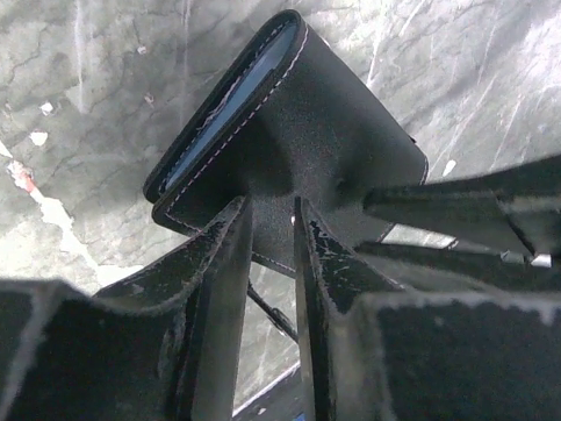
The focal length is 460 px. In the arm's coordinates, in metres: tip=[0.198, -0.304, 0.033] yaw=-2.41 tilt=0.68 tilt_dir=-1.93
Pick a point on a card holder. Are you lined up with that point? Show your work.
Card holder: at (289, 126)
Spot straight below the gripper: (294, 209)
Offset right in the image ≈ 0.003 m
Offset up in the image ≈ 0.027 m
Image right, in the arm's axes = (cos(yaw), sin(yaw)) = (cos(-2.41), sin(-2.41)) = (-0.744, -0.668)
Image up, in the arm's axes = (-sin(yaw), cos(yaw)) = (0.668, -0.744)
Move = offset right × image right + offset up × image up = 0.003 × (-0.744, -0.668) + 0.027 × (0.668, -0.744) = (0.016, -0.022) m
Target = tip + move = (0.198, -0.304) + (0.016, -0.022) = (0.214, -0.326) m
Length of the move = √(0.016² + (-0.022)²) = 0.027 m
Lined up (within 0.02 m)? 0.027 ≥ 0.02, so no
